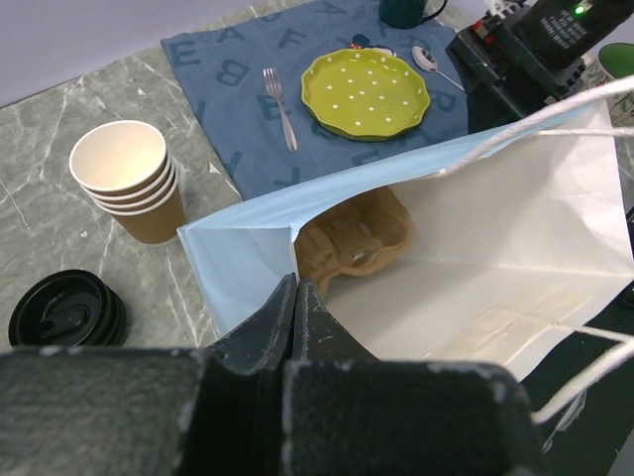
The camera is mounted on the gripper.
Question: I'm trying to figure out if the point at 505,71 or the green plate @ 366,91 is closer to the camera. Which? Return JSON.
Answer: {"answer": "point at 505,71"}

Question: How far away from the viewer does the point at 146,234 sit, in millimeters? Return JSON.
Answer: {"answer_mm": 427}

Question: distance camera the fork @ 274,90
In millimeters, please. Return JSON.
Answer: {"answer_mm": 599}

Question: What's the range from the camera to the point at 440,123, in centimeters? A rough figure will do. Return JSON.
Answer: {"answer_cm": 59}

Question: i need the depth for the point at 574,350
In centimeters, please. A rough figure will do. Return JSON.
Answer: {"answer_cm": 43}

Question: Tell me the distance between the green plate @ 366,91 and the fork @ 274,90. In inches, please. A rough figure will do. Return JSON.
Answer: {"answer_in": 6}

